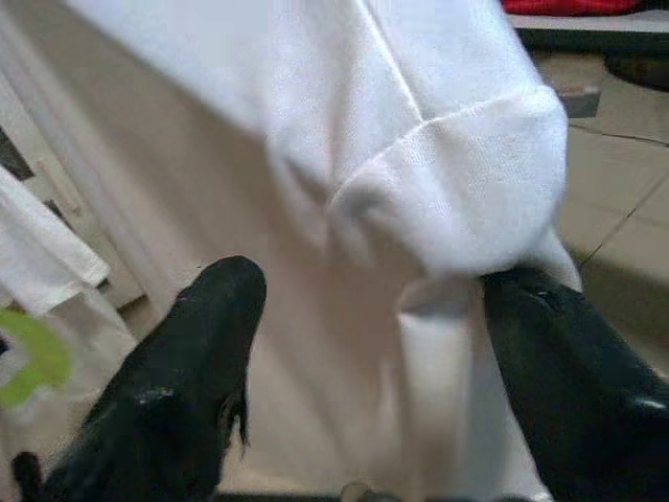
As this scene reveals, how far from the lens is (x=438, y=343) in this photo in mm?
103

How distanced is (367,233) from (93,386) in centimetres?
83.9

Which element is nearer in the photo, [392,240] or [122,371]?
[122,371]

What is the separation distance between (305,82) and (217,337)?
0.062m

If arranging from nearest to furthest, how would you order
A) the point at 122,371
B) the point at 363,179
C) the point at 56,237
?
the point at 122,371, the point at 363,179, the point at 56,237

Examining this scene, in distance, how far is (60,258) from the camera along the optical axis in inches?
19.63

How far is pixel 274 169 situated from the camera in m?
0.110

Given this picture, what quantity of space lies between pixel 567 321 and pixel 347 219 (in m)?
0.049

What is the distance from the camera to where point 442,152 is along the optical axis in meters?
0.082

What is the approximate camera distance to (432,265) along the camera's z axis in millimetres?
85

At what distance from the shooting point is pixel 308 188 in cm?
10.6

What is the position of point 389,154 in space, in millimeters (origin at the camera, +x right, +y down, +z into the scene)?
(10, -20, 86)

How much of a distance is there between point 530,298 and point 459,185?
0.024m

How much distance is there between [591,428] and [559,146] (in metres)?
0.047

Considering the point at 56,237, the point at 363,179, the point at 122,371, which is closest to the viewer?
the point at 122,371

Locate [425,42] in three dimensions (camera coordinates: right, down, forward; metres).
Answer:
(0.017, -0.041, 0.083)

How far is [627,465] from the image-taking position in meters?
0.060

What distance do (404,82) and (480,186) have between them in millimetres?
26

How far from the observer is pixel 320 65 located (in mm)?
95

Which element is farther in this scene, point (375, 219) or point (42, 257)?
point (42, 257)

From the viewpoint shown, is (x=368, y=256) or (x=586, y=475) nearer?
(x=586, y=475)

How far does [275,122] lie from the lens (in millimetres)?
103

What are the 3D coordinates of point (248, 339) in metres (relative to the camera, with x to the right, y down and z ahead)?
(-0.020, 0.019, 0.093)
